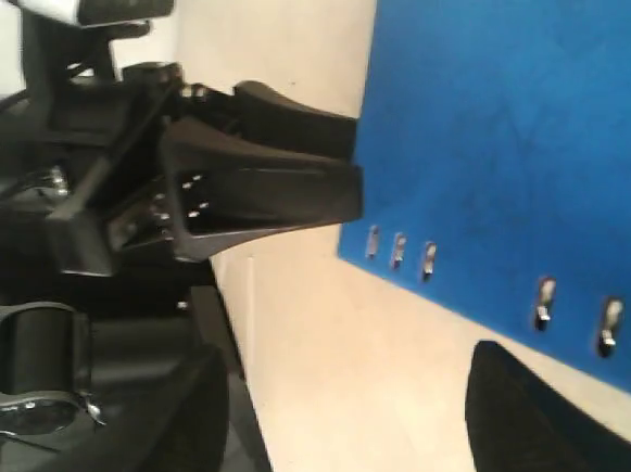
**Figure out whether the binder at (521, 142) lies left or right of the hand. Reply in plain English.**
right

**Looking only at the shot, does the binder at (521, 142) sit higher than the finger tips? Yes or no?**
Yes.

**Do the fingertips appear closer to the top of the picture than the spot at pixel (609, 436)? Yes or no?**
Yes.

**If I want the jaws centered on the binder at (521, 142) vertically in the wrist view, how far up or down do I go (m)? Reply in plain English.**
0.044 m up in the tool frame.

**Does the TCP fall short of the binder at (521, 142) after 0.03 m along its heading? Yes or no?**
Yes.

